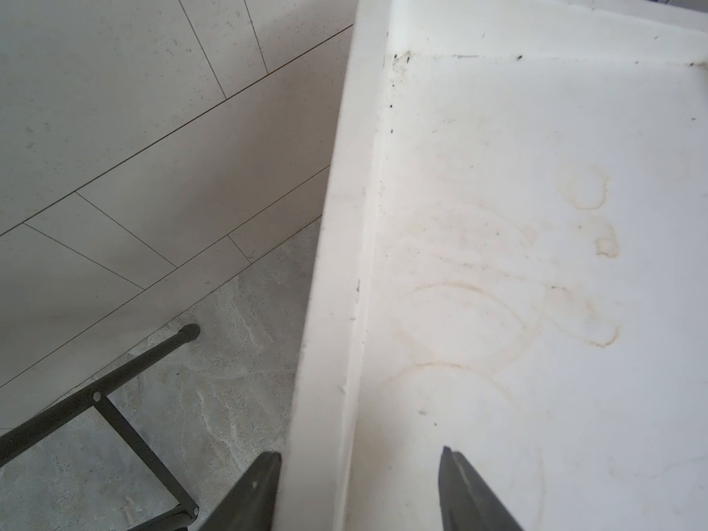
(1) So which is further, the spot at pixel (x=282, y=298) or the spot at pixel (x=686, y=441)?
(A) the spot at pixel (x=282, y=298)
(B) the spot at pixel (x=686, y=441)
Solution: A
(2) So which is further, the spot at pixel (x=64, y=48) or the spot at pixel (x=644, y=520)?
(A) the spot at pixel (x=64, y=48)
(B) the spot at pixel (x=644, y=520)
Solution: A
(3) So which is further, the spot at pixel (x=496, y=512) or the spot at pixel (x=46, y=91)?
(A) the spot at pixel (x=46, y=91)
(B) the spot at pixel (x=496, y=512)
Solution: A
